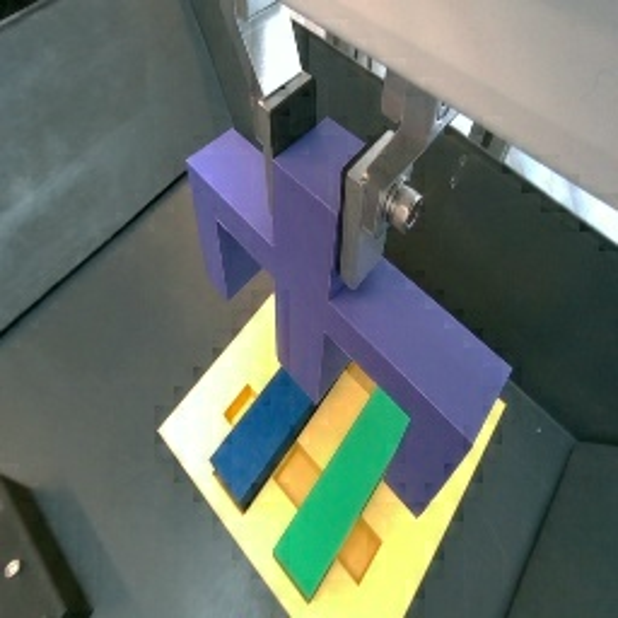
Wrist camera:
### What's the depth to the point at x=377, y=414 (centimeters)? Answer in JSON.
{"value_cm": 32.1}

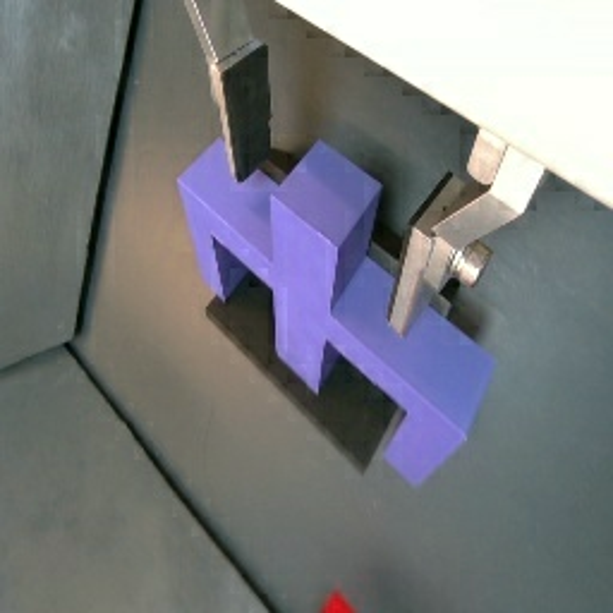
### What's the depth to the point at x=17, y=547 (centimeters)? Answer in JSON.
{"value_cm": 30.4}

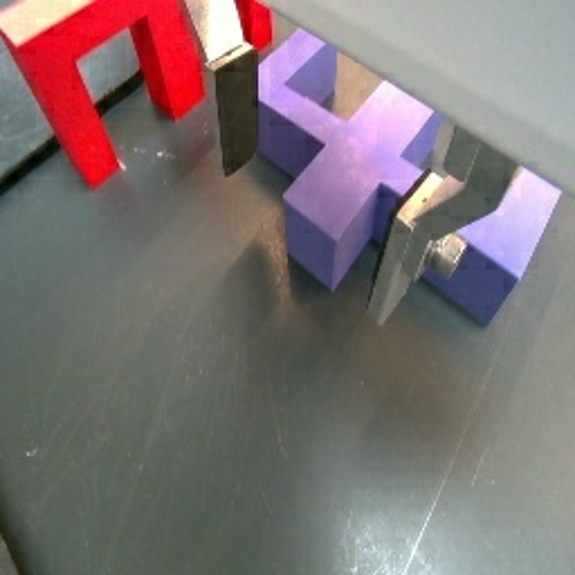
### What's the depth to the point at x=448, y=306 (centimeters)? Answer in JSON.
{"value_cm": 16.5}

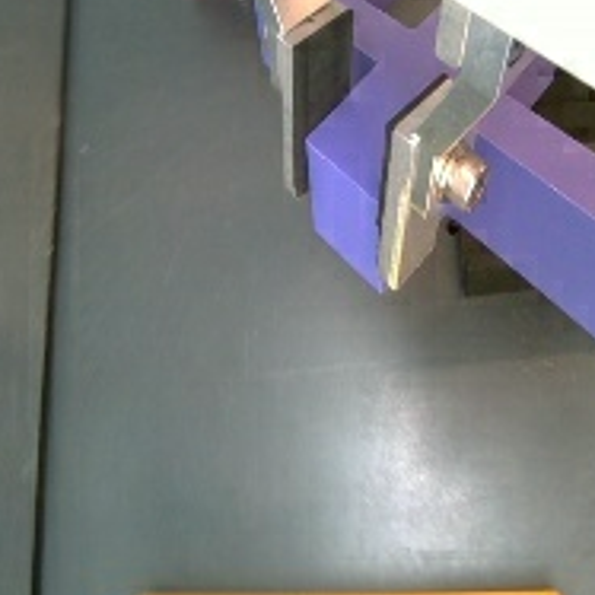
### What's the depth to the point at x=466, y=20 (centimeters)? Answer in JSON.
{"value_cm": 10.3}

